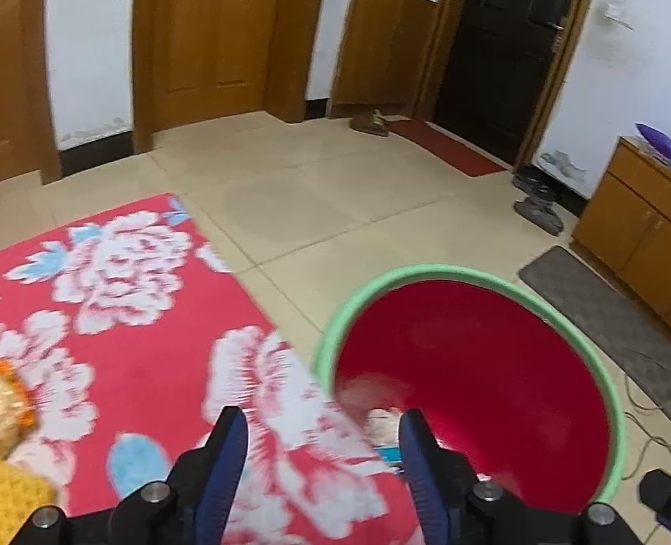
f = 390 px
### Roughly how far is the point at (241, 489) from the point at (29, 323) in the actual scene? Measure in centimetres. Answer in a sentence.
The distance of the point at (241, 489) from the point at (29, 323) is about 18.4 centimetres.

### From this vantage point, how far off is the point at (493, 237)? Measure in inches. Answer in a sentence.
From the lens, the point at (493, 237) is about 59.9 inches away.

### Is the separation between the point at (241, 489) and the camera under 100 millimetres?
No

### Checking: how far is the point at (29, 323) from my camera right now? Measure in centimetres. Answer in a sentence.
The camera is separated from the point at (29, 323) by 20.6 centimetres.

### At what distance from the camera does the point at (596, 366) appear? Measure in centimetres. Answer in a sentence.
The z-distance from the camera to the point at (596, 366) is 26.9 centimetres.

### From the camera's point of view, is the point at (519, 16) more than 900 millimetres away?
Yes

